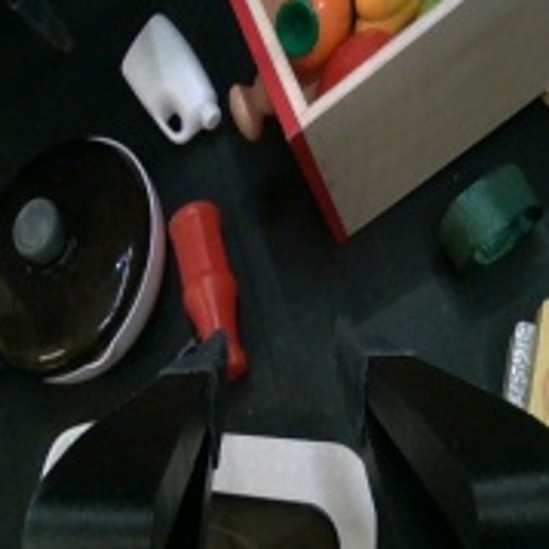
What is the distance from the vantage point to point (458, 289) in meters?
0.247

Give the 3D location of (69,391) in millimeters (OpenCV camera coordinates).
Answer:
(-127, 54, 293)

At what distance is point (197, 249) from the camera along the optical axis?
0.865 ft

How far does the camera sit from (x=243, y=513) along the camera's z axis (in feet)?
0.772

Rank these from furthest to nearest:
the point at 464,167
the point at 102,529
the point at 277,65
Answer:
the point at 464,167, the point at 277,65, the point at 102,529

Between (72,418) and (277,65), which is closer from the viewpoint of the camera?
(277,65)

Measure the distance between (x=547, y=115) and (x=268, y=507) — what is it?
0.212 m

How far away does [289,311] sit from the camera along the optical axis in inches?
10.55

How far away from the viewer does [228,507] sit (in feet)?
0.779

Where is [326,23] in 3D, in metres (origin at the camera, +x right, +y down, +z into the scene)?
(0.026, -0.095, 0.245)

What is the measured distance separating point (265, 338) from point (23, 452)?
162 millimetres

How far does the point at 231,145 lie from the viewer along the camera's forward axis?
307mm

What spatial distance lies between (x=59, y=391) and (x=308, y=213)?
174 mm

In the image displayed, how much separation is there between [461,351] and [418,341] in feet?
0.067

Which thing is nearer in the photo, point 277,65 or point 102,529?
point 102,529

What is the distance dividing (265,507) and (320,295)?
8.8 cm

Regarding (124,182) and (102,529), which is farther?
(124,182)

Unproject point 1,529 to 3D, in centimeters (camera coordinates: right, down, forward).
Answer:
(-16.5, 11.5, 28.1)

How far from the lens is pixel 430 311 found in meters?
0.248

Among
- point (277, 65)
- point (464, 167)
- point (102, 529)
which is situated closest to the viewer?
point (102, 529)

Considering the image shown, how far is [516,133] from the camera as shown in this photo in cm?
26.2

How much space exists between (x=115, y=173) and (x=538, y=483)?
0.829 ft

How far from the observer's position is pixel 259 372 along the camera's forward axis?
262 millimetres
